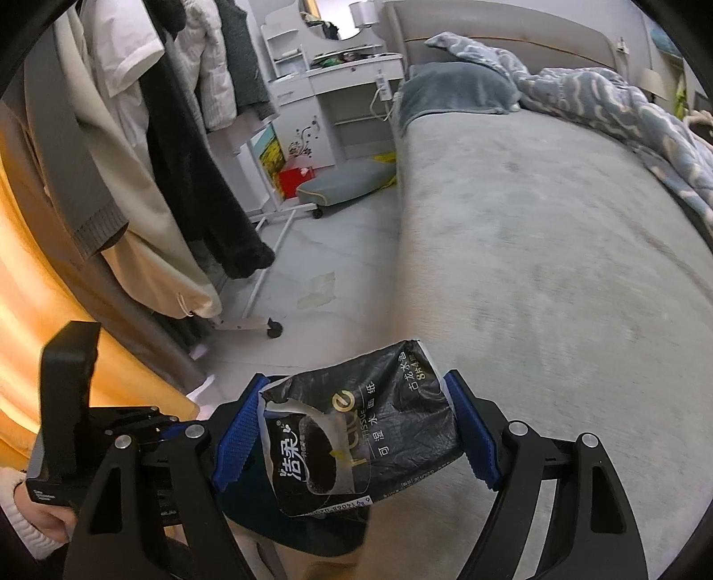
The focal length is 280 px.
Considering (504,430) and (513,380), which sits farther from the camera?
(513,380)

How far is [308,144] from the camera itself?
4.508ft

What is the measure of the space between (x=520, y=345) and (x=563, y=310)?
50 mm

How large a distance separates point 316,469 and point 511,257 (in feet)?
0.71

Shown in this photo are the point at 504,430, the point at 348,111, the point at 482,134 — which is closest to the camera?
the point at 504,430

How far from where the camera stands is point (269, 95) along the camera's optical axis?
2.379ft

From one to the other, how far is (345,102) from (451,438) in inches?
69.65

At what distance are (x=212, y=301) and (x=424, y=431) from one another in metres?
0.52

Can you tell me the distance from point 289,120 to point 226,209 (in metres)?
1.17

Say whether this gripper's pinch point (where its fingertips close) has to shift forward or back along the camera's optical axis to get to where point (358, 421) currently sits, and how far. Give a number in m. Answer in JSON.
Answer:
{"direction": "back", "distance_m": 0.040}

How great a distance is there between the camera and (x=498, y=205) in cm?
26.3

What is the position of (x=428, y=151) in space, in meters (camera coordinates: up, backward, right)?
(0.275, -0.442, 0.135)

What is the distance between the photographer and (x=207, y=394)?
70.7cm

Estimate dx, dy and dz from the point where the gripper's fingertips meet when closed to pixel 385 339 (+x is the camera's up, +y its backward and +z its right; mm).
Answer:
(-65, -579, 75)

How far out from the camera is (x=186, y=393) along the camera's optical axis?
2.292 ft

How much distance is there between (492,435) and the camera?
0.07 metres

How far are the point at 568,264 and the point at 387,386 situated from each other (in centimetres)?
20.3

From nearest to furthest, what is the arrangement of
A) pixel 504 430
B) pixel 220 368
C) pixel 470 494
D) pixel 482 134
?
1. pixel 504 430
2. pixel 470 494
3. pixel 482 134
4. pixel 220 368

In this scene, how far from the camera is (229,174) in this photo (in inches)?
42.28

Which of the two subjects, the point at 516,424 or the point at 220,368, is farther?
the point at 220,368

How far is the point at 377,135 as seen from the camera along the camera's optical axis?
153.2cm

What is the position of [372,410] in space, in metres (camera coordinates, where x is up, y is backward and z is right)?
(-0.039, -0.092, 0.006)

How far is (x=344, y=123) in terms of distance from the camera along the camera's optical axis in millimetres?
1483

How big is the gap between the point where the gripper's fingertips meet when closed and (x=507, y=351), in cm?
10.0

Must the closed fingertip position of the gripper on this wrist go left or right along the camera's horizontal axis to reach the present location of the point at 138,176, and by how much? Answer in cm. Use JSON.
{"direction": "left", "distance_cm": 35.1}

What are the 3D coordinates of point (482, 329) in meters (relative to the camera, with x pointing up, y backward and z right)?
(-0.020, -0.175, 0.088)

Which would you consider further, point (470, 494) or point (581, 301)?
point (581, 301)
